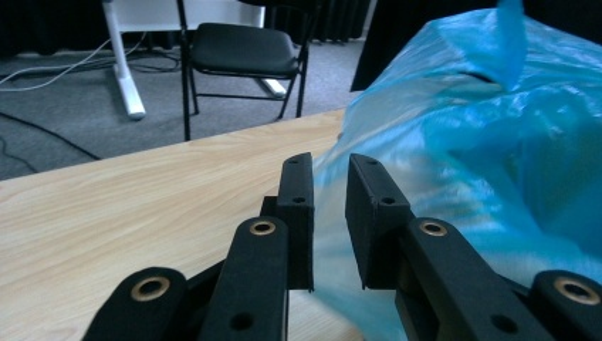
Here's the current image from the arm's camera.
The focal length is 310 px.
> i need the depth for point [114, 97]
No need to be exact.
~1.5m
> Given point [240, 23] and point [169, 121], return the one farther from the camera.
point [240, 23]
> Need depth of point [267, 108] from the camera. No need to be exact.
~1.7m
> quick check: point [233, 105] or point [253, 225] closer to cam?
point [253, 225]
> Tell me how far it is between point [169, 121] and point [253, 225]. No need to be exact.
~1.5m
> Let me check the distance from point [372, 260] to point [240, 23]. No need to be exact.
~1.9m
